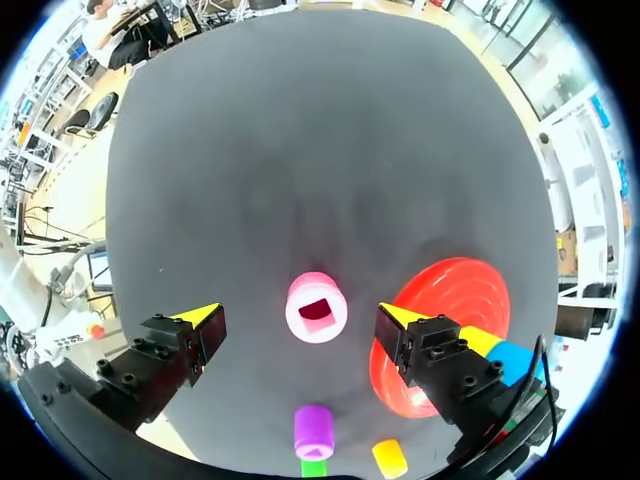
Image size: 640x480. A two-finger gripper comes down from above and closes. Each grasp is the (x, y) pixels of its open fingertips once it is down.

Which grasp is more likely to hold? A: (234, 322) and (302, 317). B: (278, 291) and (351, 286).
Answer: B

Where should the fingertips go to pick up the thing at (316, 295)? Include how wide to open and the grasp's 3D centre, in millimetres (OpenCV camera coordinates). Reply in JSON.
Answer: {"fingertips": [[276, 306], [355, 296]], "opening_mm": 54, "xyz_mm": [6, 46, 135]}

